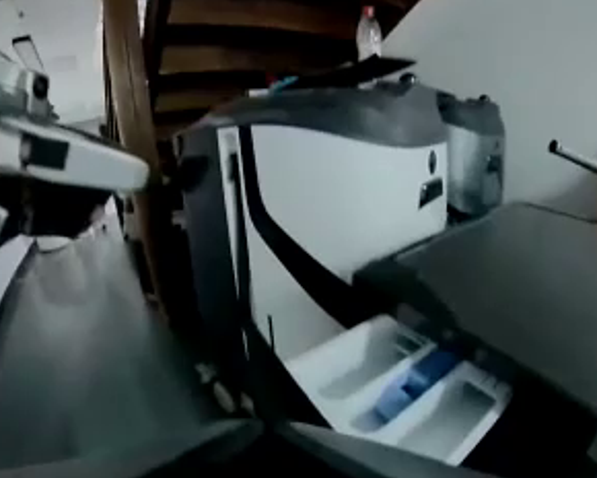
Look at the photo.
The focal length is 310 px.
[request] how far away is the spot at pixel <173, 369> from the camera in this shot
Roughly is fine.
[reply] 1.32 meters
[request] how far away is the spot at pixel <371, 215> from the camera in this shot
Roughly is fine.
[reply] 0.58 meters
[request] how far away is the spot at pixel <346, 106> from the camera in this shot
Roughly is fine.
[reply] 0.54 meters
